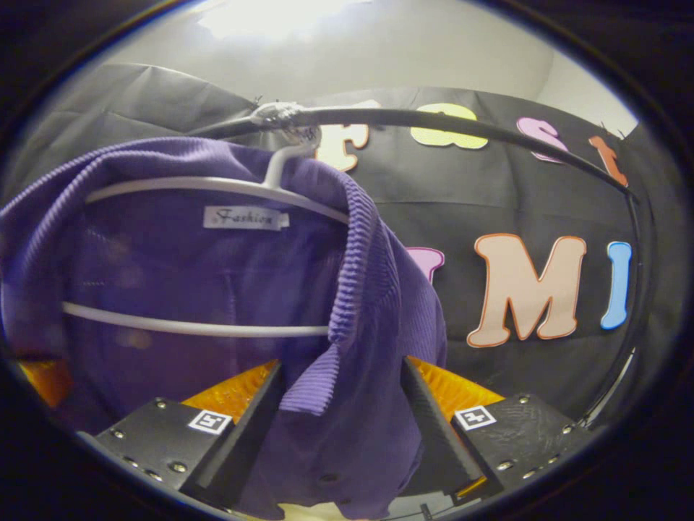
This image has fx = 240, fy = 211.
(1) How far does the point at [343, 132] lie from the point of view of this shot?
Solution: Approximately 69.9 centimeters.
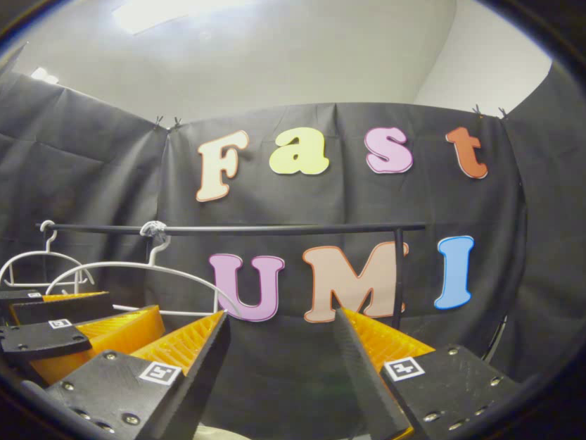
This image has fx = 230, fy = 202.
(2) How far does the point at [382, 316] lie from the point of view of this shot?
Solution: Approximately 70.0 centimeters.
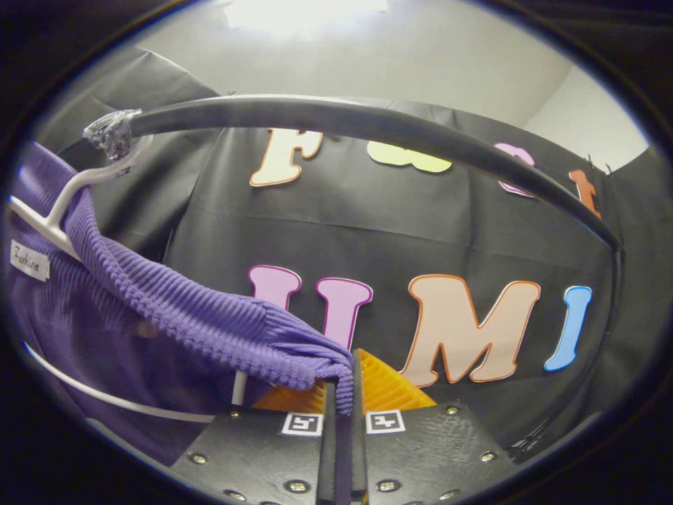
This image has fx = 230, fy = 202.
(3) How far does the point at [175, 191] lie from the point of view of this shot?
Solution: Approximately 56.5 centimeters.
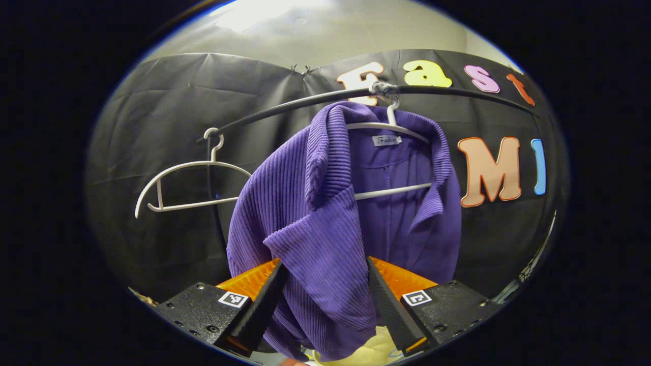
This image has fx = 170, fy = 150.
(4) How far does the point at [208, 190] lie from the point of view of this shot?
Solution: Approximately 28.7 centimeters.
